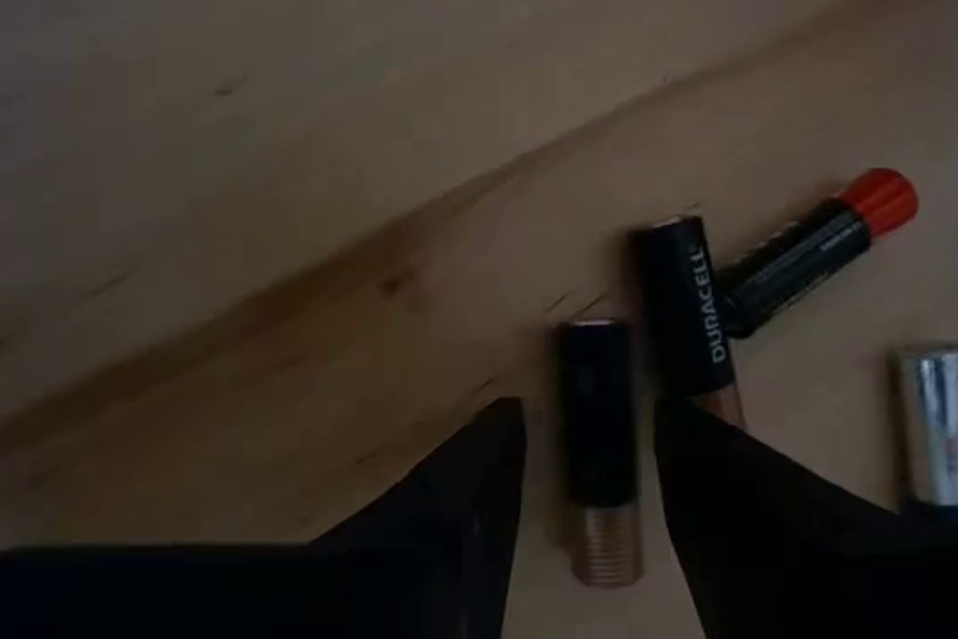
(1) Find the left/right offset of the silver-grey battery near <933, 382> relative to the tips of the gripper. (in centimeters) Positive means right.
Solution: +8.0
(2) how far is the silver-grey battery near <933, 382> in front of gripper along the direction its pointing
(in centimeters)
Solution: 2.0
